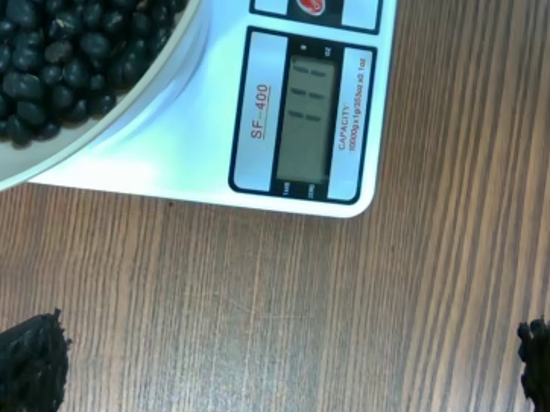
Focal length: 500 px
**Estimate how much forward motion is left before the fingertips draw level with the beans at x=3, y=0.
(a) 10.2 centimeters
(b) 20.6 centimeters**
a

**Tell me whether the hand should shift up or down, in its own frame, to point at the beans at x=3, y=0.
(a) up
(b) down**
a

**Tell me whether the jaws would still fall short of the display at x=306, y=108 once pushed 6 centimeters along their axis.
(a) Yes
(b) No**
a

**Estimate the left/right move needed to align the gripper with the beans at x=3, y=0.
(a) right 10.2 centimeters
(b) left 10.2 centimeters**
b

